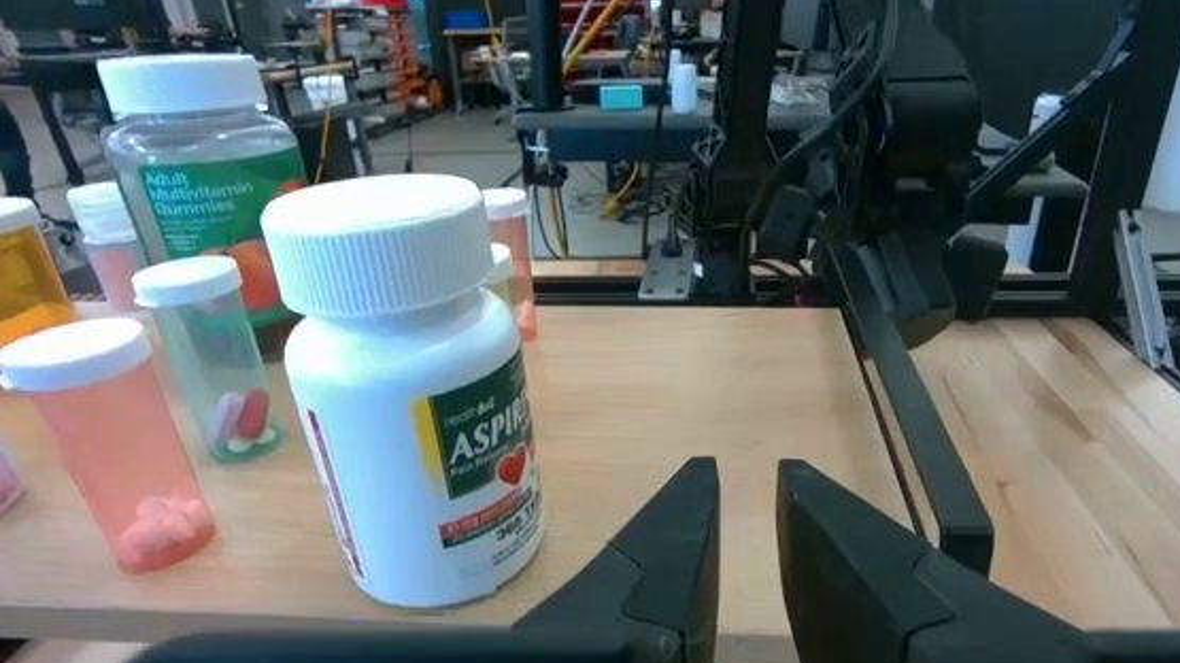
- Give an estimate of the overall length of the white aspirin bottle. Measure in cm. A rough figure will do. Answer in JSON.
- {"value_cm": 10}
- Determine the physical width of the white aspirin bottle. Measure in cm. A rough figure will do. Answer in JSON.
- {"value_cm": 5}
